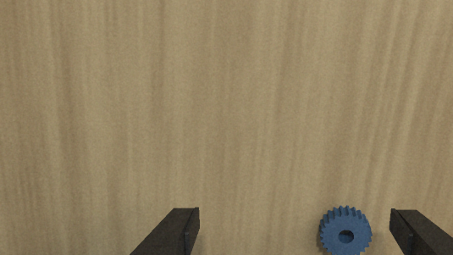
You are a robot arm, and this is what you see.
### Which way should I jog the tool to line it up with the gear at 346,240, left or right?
right

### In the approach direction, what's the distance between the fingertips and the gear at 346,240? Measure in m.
0.021

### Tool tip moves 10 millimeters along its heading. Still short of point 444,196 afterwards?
Yes

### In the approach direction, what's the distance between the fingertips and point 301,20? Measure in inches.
1.0

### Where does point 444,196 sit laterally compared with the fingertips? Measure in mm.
right by 66

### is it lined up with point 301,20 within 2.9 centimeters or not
No

